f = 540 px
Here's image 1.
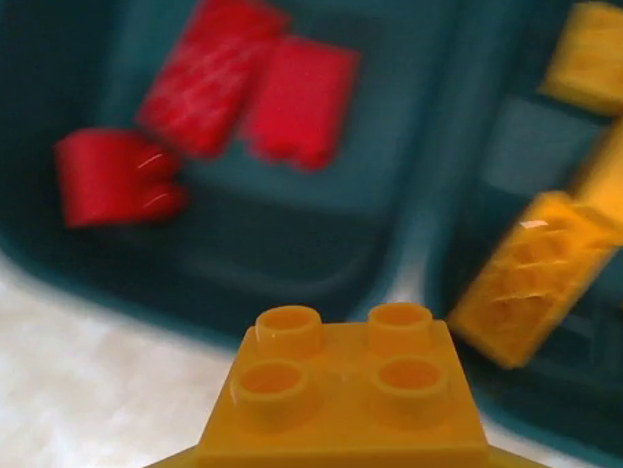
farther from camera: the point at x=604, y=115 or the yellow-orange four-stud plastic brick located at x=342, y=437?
the point at x=604, y=115
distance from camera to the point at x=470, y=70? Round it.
16 cm
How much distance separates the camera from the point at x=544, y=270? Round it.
20 cm
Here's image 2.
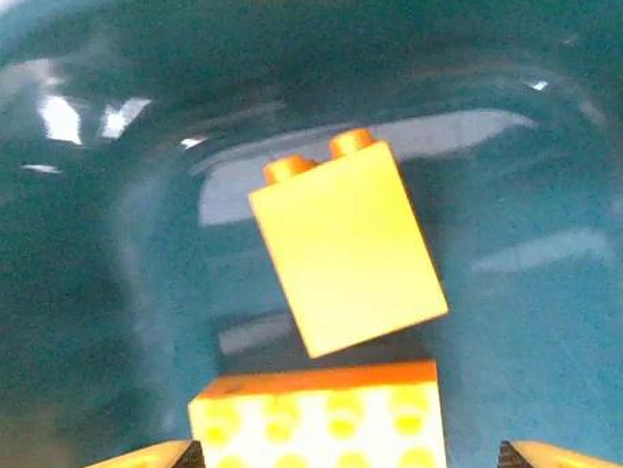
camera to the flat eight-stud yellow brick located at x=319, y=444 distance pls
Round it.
13 cm
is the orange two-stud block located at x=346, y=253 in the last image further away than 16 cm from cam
no
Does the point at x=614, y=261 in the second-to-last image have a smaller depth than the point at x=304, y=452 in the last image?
no
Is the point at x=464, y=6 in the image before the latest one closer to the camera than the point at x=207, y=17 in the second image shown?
no
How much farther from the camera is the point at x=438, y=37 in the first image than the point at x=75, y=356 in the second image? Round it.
9 cm
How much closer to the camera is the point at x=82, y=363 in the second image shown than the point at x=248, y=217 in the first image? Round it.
10 cm
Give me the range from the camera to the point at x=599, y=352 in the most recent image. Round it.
14 cm
